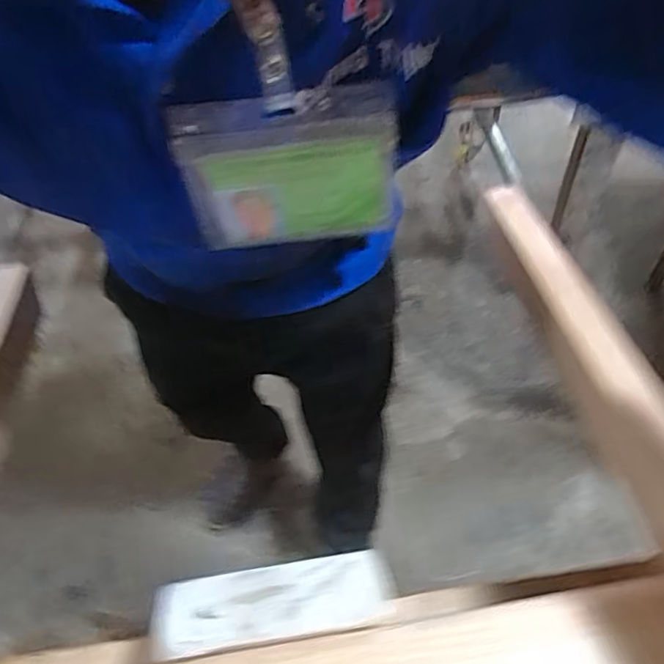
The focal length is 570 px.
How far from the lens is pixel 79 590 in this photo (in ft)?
3.934

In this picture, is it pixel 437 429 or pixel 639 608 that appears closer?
pixel 639 608

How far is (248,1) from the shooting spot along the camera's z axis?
210 millimetres

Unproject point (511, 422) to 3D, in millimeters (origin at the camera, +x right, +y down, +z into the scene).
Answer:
(424, 214, 1355)

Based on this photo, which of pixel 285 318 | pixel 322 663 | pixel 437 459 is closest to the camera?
pixel 322 663

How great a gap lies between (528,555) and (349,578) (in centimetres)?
102.2

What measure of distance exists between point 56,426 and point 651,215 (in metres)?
1.746

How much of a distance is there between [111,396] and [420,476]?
2.619ft

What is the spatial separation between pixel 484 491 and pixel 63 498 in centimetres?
95.1

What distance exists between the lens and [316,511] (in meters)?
1.190

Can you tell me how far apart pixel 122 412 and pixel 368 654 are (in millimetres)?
1276

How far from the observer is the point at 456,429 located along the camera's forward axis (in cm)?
136.5

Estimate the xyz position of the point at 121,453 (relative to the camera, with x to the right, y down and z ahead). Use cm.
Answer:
(-51.8, 29.8, 141.0)

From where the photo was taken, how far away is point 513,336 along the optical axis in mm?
1520

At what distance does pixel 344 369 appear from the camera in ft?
2.429

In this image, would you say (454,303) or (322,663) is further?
(454,303)

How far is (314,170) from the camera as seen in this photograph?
27.6 cm

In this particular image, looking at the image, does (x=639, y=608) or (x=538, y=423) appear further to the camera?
(x=538, y=423)

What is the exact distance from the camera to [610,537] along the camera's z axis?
45.86 inches

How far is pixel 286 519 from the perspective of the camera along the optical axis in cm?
121.8

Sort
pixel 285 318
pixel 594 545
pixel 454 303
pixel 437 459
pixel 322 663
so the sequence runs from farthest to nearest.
1. pixel 454 303
2. pixel 437 459
3. pixel 594 545
4. pixel 285 318
5. pixel 322 663

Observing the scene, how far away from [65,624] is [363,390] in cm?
86.3

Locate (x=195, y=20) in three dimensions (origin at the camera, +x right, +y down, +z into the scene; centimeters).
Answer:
(-5.2, -11.9, 21.9)
